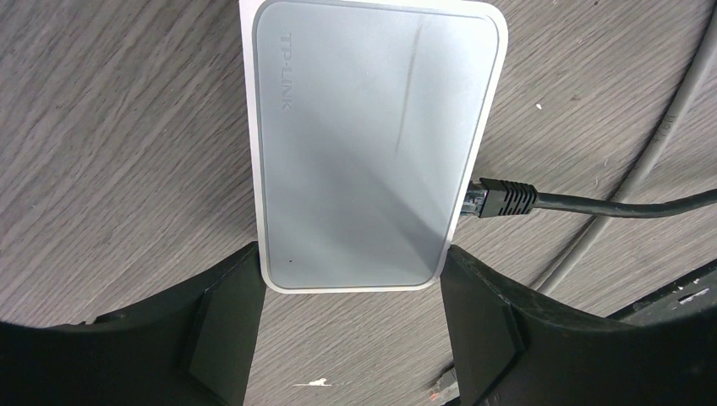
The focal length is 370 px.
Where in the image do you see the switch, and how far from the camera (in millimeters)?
(363, 143), 111 millimeters

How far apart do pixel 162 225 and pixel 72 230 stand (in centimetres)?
3.3

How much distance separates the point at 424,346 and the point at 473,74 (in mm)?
173

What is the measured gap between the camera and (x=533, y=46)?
0.127 meters

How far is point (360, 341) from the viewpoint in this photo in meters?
0.211

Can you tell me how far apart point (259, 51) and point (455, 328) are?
104mm

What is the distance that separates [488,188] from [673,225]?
13.8 centimetres

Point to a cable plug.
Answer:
[504, 200]

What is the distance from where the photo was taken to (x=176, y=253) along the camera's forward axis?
0.154 m

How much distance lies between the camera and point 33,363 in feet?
0.150

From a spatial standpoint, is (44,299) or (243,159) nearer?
(243,159)

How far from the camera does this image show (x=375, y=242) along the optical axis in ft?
0.429

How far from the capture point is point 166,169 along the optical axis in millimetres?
132

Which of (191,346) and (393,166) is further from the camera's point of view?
(393,166)

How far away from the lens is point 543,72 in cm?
13.4

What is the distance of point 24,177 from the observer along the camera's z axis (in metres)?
0.125

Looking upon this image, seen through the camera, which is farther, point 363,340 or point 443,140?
point 363,340

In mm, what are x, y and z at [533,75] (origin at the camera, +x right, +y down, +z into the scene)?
(64, -47, 134)

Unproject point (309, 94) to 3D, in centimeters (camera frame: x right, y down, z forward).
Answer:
(-1.4, -3.0, 10.2)
